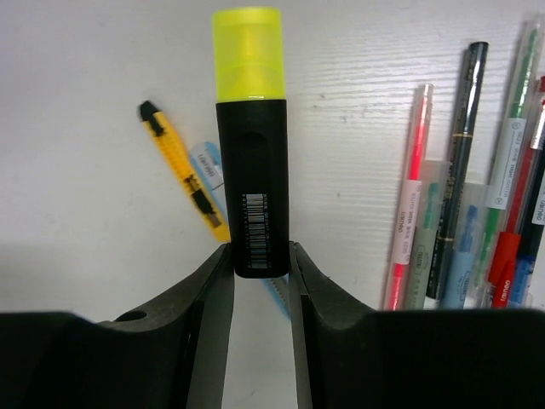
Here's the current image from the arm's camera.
The photo places the yellow cutter seen at (x=183, y=170) at a depth of 0.21 metres.
distance from the surface at (x=435, y=267) to the surface at (x=459, y=75) is roughly 0.11 metres
The distance of the yellow cutter seen at (x=183, y=170) from the black highlighter seen at (x=251, y=170) is about 0.10 metres.
